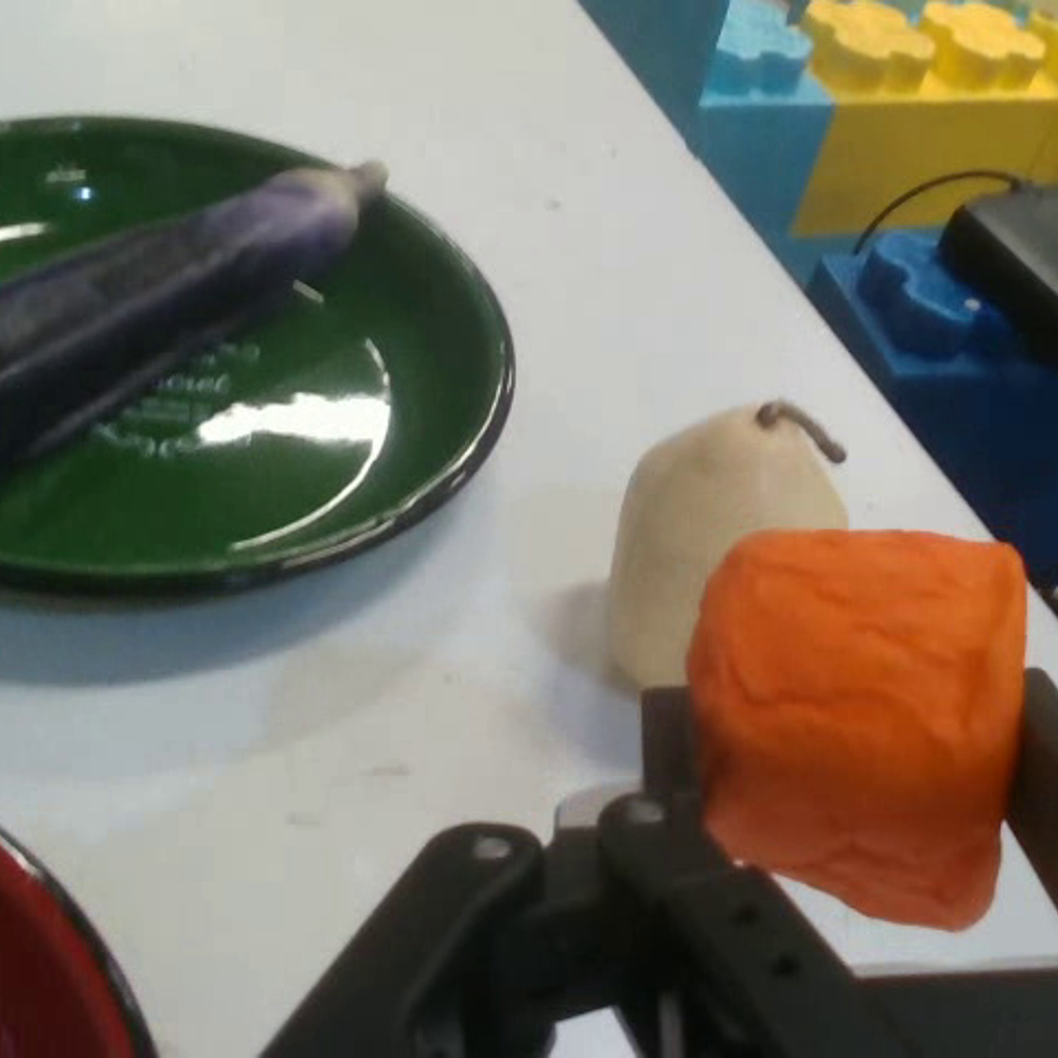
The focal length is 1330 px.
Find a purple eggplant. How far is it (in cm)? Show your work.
Position in the image: (16, 364)
Edges: (91, 248), (162, 375)
Span in the image = √((162 − 91)² + (375 − 248)²) = 145 px
Real span ≈ 4.2 cm
Depth = focal length × real span ÷ span in the image = 1330 × 4.2 ÷ 145 = 38.5 cm
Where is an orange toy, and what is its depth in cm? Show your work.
Position in the image: (854, 655)
Edges: (825, 888), (877, 533)
Span in the image = √((877 − 825)² + (888 − 533)²) = 359 px
Real span ≈ 4.9 cm
Depth = focal length × real span ÷ span in the image = 1330 × 4.9 ÷ 359 = 18.2 cm
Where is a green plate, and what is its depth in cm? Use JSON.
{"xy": [316, 435], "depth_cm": 42.3}
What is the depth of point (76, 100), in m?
0.536
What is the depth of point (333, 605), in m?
0.384
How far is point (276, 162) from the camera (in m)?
0.481
